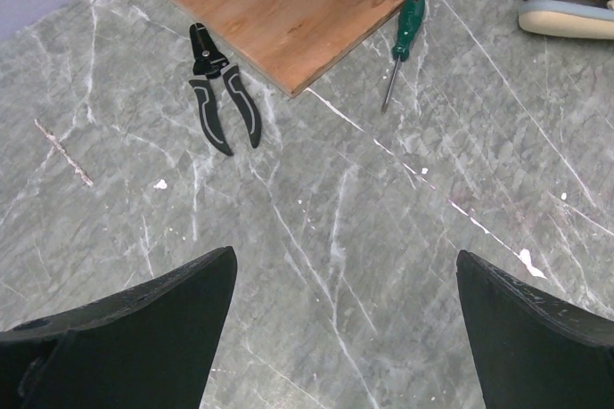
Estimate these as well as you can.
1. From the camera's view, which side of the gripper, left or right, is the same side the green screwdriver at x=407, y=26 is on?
right
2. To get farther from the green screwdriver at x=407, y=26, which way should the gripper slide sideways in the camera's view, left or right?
left
